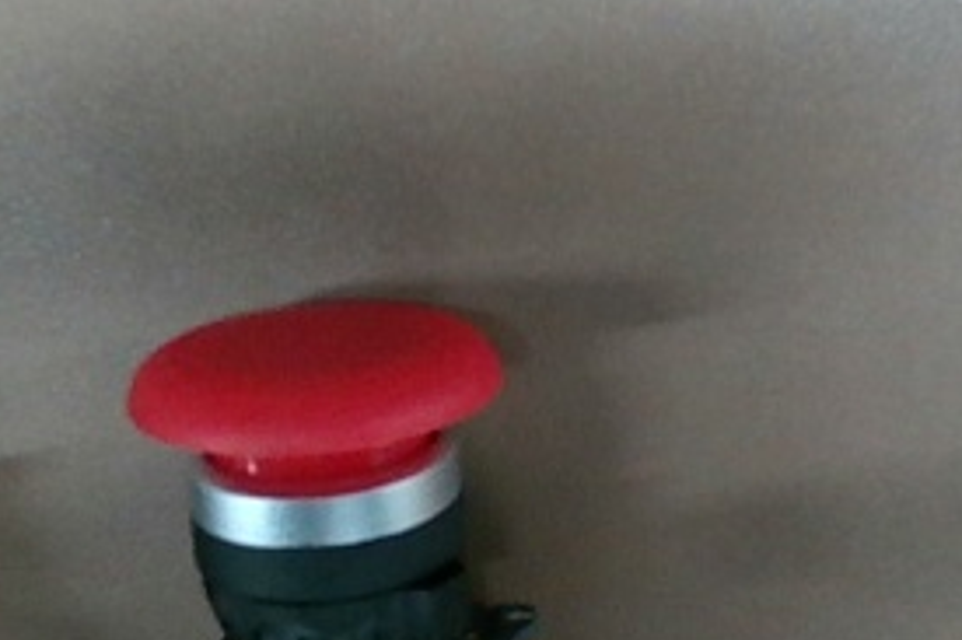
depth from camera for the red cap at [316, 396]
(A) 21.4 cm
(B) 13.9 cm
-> (B)
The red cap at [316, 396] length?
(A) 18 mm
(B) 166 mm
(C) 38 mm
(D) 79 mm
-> (C)
